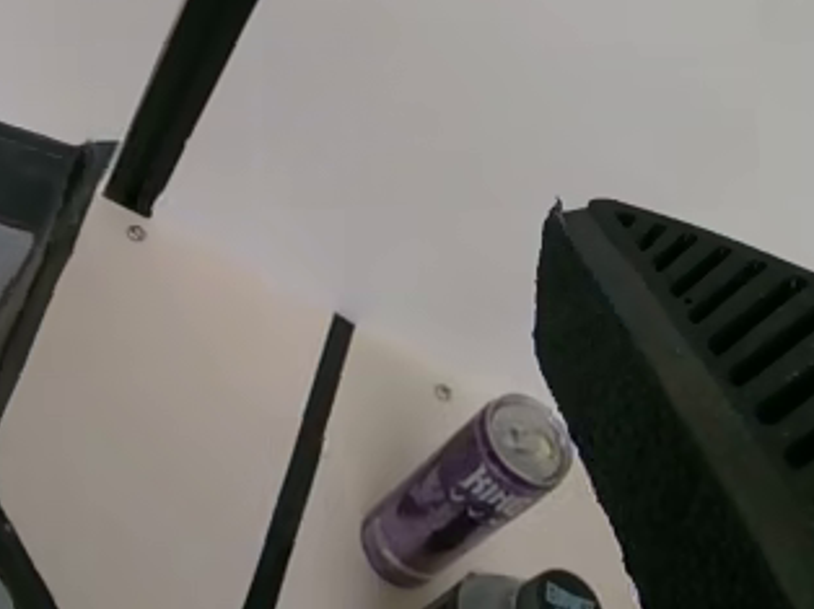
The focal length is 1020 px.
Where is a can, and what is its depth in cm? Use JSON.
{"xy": [506, 454], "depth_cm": 55.0}
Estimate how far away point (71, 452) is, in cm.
61.6
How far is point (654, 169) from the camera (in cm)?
61.4
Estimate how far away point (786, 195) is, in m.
0.601
